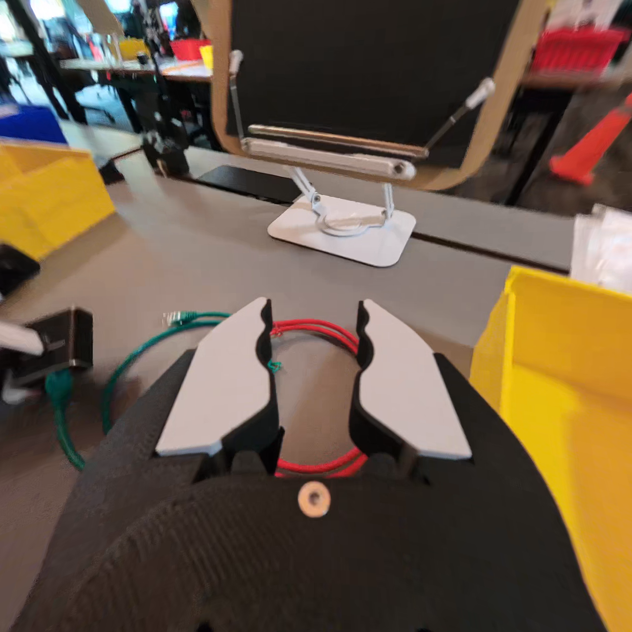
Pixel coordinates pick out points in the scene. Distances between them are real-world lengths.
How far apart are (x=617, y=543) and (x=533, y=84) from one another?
5.155 ft

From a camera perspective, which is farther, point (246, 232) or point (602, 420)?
point (246, 232)

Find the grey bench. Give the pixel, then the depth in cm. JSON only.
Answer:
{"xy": [205, 253], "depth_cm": 41.9}

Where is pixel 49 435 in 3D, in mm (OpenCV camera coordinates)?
(-240, 108, 239)

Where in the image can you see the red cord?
(318, 326)

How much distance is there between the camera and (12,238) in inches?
14.76

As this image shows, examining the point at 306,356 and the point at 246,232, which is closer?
the point at 306,356

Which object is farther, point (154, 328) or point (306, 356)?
point (154, 328)

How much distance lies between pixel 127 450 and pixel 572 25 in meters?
2.245

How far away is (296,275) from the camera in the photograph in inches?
14.96

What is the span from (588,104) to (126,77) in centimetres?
562.4

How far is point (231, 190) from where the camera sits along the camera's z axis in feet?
1.890

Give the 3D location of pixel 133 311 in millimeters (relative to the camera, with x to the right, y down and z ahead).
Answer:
(-232, -5, 338)

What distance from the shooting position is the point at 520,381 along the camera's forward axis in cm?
26.7

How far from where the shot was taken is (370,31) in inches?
9.93

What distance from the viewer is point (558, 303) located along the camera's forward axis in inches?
8.87

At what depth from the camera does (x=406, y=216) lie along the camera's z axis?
47.3cm

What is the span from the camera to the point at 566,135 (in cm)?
289.8

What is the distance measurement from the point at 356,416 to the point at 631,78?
698.5 centimetres
